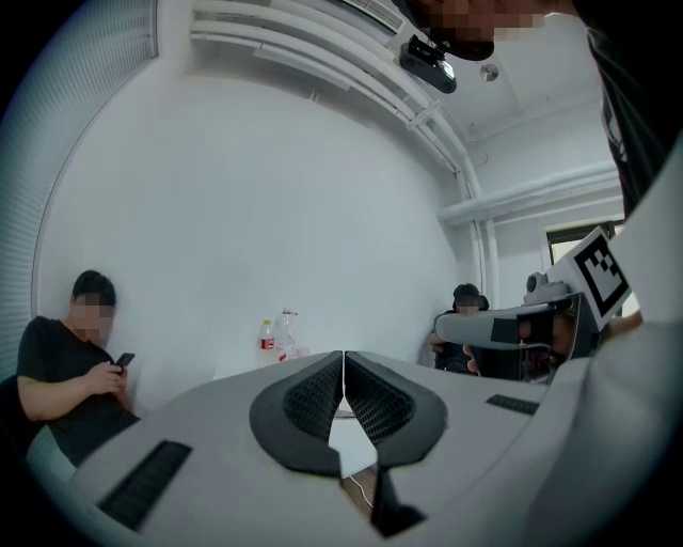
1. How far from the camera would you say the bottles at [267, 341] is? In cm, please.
That's 64.8 cm.
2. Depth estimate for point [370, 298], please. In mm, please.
Roughly 1053 mm from the viewpoint.
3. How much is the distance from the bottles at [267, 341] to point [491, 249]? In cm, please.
Close to 223.9 cm.
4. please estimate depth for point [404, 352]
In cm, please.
It's 120.9 cm away.
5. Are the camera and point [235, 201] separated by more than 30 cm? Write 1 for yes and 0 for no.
1
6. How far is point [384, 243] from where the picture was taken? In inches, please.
46.2 in from the camera.
